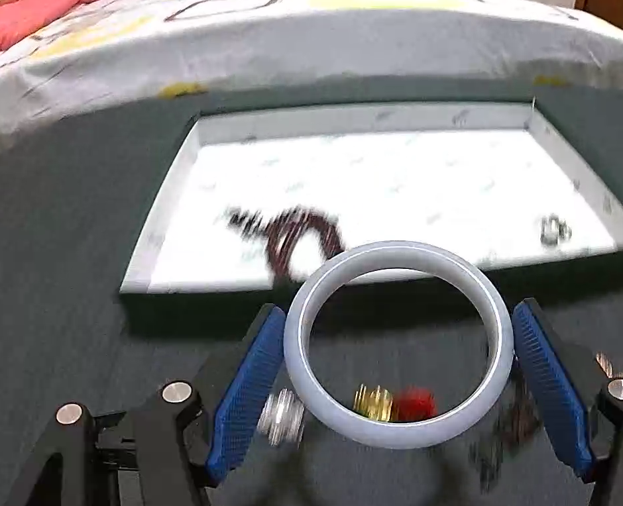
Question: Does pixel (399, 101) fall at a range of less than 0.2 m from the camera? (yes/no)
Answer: No.

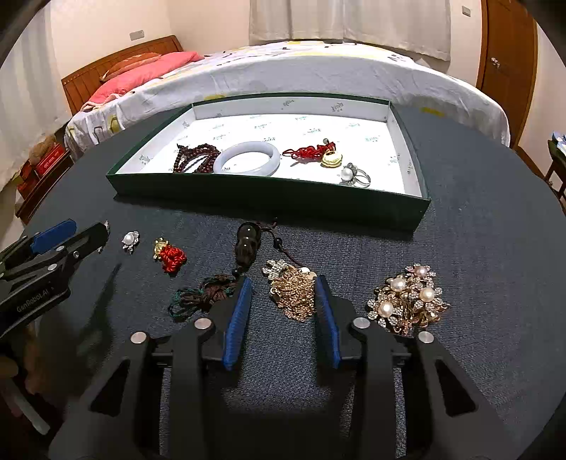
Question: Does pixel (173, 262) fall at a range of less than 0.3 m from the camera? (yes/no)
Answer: Yes.

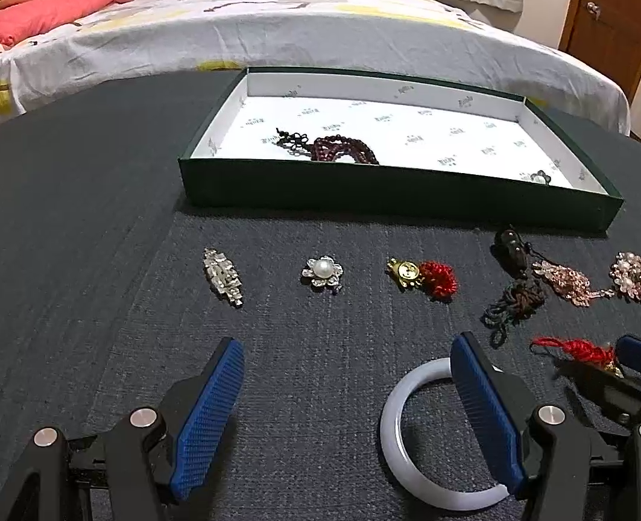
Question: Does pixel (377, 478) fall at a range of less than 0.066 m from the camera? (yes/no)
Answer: No.

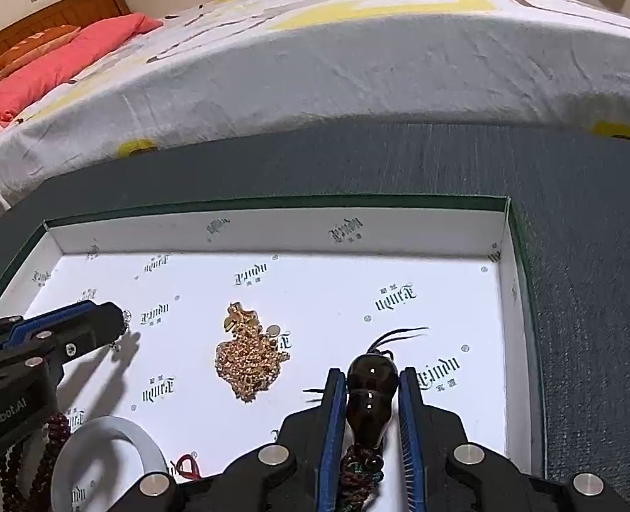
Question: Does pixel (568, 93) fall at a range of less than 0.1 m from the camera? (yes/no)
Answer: No.

